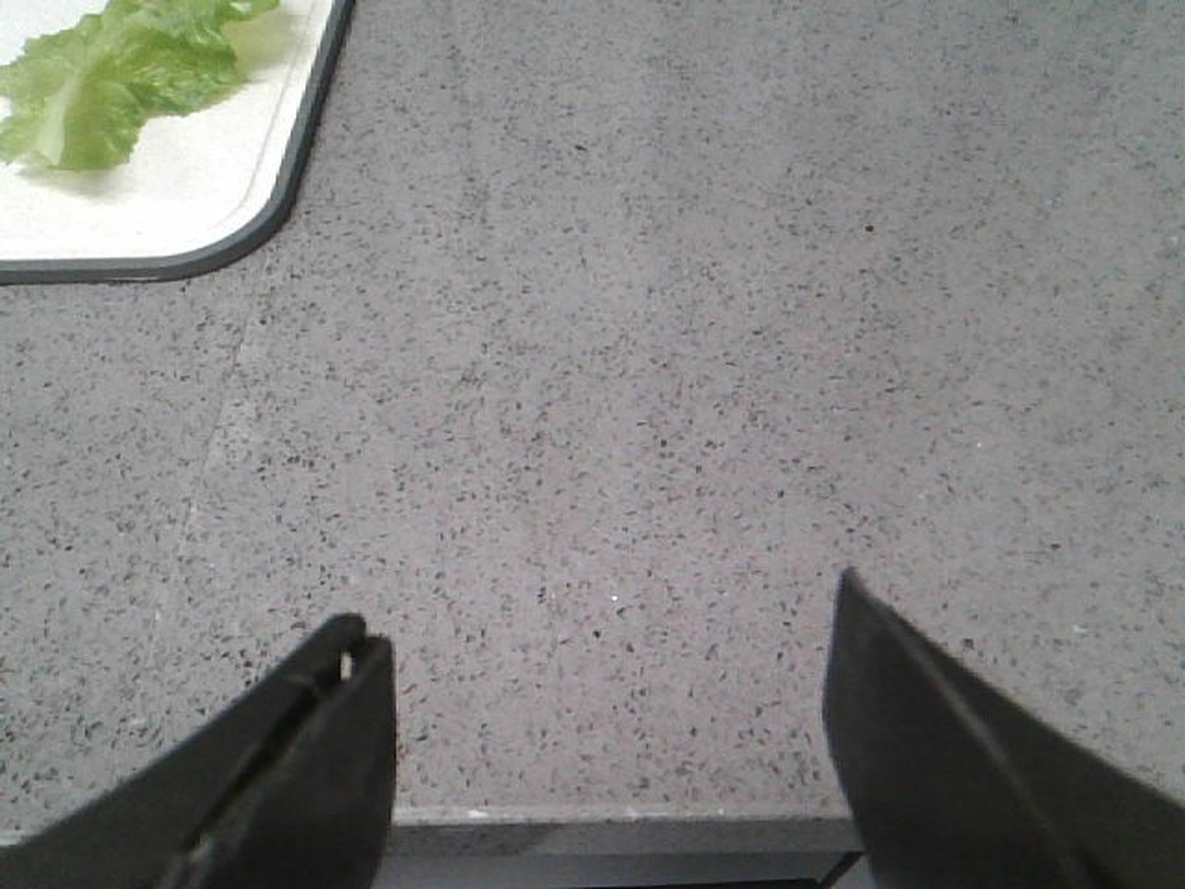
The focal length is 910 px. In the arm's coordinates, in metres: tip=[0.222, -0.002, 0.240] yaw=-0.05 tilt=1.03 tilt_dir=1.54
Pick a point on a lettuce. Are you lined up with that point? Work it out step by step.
Lettuce: at (121, 65)
Where the gripper would land if lowered straight down: below the picture
Gap right in the picture ≈ -0.212 m
Gap up in the picture ≈ 0.332 m
Picture right, in the arm's axes = (cos(yaw), sin(yaw)) = (cos(-0.05), sin(-0.05)) = (0.999, -0.050)
Picture up, in the arm's axes = (-sin(yaw), cos(yaw)) = (0.050, 0.999)
Move = gap right × picture right + gap up × picture up = -0.212 × (0.999, -0.050) + 0.332 × (0.050, 0.999) = (-0.195, 0.342) m
Target = tip + move = (0.222, -0.002) + (-0.195, 0.342) = (0.027, 0.340) m
Length of the move = √((-0.195)² + 0.342²) = 0.394 m
Lined up (within 0.02 m)? 0.394 ≥ 0.02, so no
